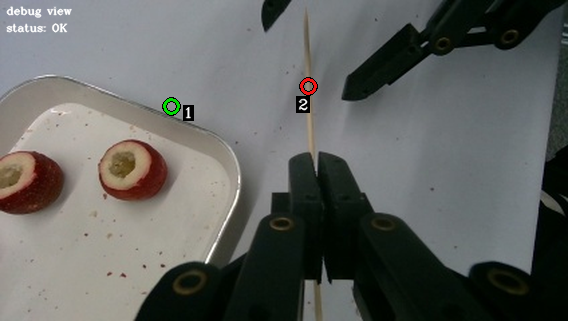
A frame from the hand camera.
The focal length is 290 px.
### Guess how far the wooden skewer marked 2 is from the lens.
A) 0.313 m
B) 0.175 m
B

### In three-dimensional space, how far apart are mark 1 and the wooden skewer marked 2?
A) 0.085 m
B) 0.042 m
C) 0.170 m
A

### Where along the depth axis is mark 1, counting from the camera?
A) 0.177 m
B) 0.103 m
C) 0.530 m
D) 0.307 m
A

